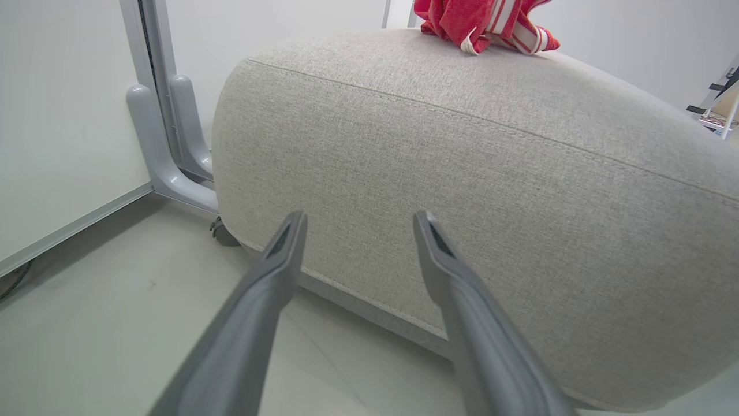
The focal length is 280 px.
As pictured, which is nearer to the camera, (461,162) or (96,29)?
(461,162)

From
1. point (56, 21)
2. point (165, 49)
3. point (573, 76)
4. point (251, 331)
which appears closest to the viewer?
point (251, 331)

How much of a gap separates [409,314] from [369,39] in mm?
301

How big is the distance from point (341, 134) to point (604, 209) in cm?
20.2

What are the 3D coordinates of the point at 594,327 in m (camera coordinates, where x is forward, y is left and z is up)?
(0.216, -0.180, -0.103)

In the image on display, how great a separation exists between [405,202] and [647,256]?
0.563ft

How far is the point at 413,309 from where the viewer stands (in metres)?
0.293

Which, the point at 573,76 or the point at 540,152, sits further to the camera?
the point at 573,76

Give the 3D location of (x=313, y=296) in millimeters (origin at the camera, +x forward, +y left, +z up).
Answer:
(446, 84, -155)

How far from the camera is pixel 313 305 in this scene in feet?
1.422

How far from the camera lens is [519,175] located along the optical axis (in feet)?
0.664

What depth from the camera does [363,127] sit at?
236 mm

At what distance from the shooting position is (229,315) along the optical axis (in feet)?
0.211

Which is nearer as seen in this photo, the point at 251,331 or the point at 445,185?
the point at 251,331

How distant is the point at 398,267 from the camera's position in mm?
271

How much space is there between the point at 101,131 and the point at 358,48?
39.1 cm

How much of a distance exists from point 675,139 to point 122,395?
58.3cm

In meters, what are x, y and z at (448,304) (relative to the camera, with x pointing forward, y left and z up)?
(0.074, -0.022, -0.028)

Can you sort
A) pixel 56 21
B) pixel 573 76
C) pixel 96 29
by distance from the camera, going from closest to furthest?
1. pixel 573 76
2. pixel 56 21
3. pixel 96 29

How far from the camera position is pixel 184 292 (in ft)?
1.375

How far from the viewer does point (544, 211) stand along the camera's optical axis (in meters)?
0.200

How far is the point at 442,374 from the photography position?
14.78 inches

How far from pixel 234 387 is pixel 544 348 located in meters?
0.281
